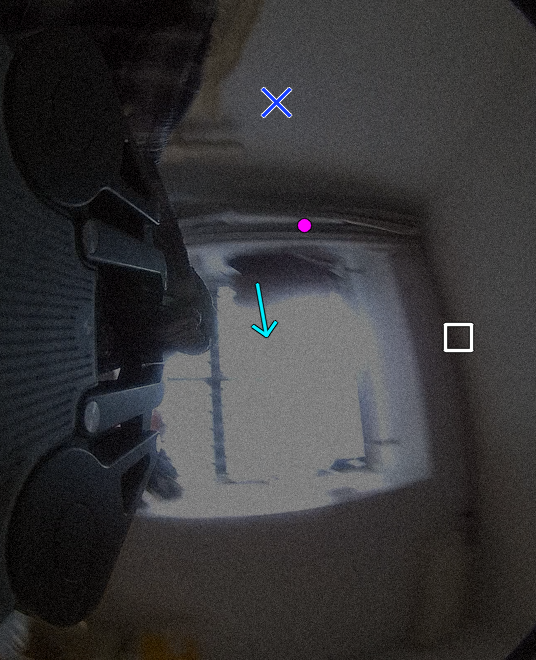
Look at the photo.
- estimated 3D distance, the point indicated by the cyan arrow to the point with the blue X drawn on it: 4.8 feet
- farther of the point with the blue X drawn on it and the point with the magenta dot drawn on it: the point with the magenta dot drawn on it
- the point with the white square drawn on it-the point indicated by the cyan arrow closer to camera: the point with the white square drawn on it
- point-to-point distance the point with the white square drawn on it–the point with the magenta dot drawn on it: 3.6 feet
